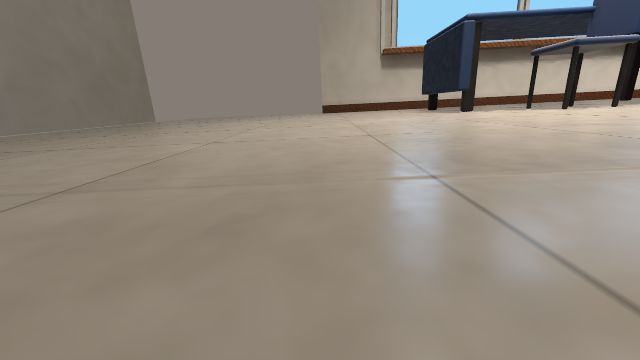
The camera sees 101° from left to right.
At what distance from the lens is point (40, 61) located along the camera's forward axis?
8.458 feet

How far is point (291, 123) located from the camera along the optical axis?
1.96m

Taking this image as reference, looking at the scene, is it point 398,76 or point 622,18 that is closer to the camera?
point 622,18

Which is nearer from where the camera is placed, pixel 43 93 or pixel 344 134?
pixel 344 134

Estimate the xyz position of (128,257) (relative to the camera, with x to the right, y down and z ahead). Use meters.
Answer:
(-0.161, 0.065, 0.221)

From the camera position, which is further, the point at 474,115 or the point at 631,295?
the point at 474,115

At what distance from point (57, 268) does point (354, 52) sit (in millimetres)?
4180

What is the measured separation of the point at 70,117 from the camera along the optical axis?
2.86m

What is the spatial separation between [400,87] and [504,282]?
421.3 centimetres

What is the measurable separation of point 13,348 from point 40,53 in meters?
3.79

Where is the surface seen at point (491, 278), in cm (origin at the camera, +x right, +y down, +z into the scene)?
(11.3, 6.5, 17.3)

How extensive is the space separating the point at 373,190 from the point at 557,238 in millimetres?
191

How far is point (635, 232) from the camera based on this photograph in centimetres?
22.0

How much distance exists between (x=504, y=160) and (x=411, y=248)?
39.8cm

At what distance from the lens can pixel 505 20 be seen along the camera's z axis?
218.4 centimetres

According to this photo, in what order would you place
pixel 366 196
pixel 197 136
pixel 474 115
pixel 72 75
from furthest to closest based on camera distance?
pixel 72 75, pixel 474 115, pixel 197 136, pixel 366 196

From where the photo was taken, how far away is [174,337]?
140 mm

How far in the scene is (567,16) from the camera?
2.16 metres

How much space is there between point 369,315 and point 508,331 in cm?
6.9

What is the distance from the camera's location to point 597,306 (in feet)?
0.48

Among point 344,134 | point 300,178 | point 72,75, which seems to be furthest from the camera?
point 72,75

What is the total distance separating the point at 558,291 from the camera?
0.521ft

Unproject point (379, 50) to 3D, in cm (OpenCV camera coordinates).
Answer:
(86.5, -188.3, 383.6)
